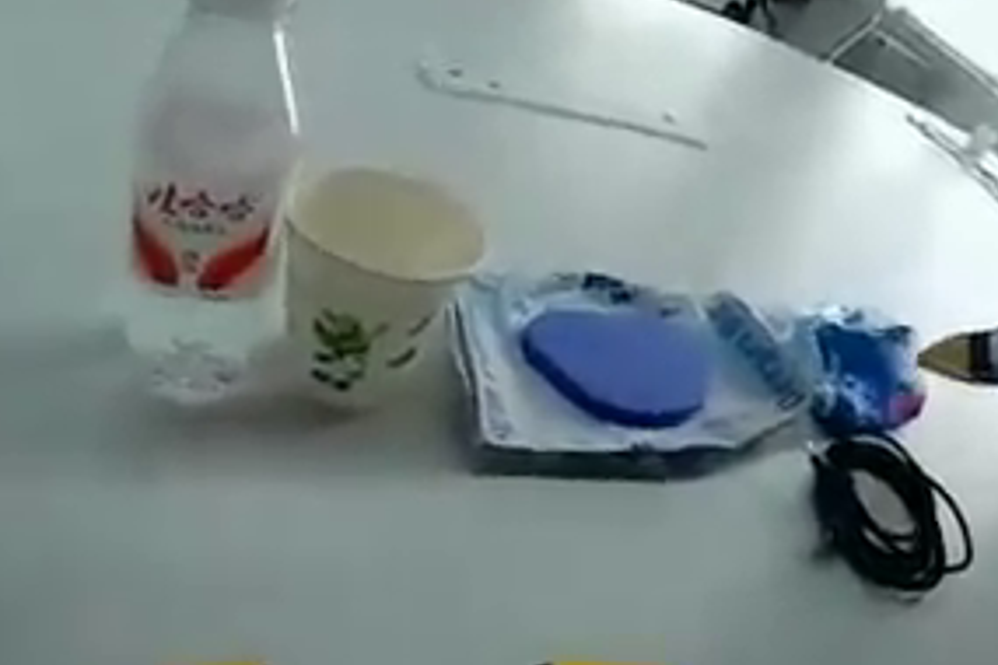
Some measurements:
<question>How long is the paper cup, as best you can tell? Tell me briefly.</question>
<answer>My estimate is 8.7 cm.</answer>
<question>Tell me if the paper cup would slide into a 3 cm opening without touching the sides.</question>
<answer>Nope.</answer>
